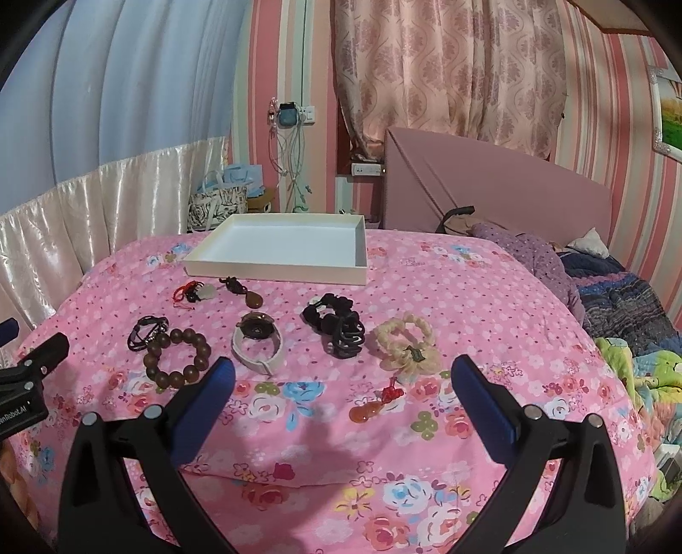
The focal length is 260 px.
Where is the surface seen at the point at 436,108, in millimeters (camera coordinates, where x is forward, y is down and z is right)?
(1054, -859, 479)

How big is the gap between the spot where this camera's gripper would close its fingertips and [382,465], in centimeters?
13.8

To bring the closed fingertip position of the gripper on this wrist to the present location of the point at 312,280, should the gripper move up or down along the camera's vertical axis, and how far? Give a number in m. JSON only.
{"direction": "up", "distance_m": 0.035}

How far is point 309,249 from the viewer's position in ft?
1.731

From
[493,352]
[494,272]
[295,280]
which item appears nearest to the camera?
[493,352]

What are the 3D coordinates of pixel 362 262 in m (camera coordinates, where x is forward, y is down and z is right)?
(0.466, -0.031, 0.037)

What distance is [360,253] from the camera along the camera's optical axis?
49.8 cm

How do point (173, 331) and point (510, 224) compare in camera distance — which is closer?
point (173, 331)

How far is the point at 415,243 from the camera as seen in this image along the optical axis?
1.803 feet

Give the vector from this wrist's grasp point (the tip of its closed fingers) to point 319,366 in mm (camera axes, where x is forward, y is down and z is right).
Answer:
(154, 61, -26)

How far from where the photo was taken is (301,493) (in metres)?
0.157

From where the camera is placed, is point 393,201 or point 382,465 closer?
point 382,465

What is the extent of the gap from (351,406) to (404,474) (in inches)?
3.47

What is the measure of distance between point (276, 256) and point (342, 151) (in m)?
0.923

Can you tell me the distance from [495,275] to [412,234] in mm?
227

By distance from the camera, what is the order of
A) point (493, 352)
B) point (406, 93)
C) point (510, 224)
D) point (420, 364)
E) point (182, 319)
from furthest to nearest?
point (510, 224) → point (406, 93) → point (182, 319) → point (493, 352) → point (420, 364)

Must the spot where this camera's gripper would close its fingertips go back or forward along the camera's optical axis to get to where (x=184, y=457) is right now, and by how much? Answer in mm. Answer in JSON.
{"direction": "back", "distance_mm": 71}

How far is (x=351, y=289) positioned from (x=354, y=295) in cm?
1.5

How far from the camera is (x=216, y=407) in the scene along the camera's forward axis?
85 mm

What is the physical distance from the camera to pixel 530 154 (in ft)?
3.829

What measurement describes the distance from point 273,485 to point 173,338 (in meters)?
0.227

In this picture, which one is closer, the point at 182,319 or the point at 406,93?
the point at 182,319

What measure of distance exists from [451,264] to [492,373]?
25.9 cm

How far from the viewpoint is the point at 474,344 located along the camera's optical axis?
0.307m

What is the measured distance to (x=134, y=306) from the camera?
34.0 cm

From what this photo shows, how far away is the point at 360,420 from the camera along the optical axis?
22.5 centimetres

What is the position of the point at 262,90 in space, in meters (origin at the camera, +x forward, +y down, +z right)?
(1.001, -0.931, -0.386)
